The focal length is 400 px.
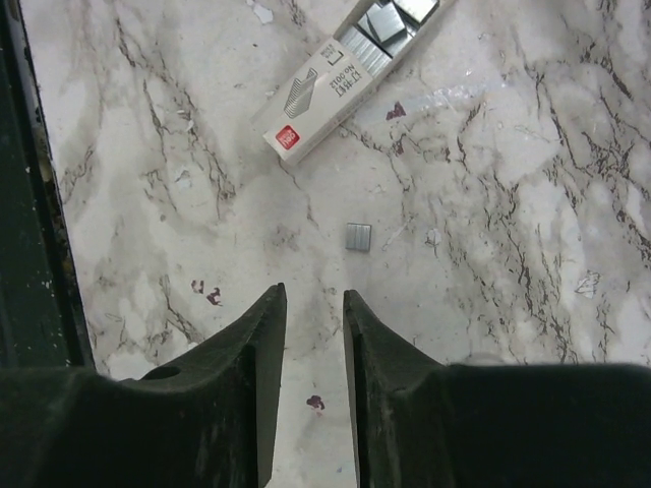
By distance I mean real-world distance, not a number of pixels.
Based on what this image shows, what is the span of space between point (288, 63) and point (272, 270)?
10.7 centimetres

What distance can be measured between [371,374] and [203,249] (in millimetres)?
168

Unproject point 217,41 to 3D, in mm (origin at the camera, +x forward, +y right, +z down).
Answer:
(211, -59, -110)

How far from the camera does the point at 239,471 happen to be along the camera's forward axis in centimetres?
7.6

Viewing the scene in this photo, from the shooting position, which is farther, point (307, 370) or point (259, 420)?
point (307, 370)

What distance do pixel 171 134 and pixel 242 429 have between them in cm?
18.9

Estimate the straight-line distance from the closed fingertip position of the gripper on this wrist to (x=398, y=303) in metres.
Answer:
0.061

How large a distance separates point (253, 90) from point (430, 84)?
9.0cm

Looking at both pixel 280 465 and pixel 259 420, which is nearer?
pixel 259 420

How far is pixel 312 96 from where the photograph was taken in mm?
177

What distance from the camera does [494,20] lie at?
175 mm

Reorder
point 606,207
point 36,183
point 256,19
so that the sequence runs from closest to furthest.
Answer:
point 606,207 → point 256,19 → point 36,183

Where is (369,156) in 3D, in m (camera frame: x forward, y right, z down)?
(0.194, 0.020, -0.044)

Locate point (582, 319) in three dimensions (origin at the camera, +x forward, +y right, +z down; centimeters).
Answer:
(17.4, 11.2, 3.2)

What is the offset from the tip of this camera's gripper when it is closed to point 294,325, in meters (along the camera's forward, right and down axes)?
(0.061, -0.012, 0.022)

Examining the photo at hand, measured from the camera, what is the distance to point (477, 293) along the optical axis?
7.29 inches

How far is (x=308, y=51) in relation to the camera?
198 millimetres

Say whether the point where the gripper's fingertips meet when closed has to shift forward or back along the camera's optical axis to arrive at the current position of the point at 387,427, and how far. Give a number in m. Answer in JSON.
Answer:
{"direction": "back", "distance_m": 0.097}

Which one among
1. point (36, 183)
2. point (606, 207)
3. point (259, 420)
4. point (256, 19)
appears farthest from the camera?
point (36, 183)

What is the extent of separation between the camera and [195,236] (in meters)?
0.222

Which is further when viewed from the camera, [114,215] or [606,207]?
[114,215]

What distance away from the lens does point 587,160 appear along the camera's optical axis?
170 millimetres

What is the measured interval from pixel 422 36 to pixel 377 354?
159mm

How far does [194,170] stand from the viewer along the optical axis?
0.220m

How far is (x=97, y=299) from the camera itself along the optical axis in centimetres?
24.3

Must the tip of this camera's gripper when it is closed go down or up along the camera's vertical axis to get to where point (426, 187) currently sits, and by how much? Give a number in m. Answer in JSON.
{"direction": "up", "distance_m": 0.047}
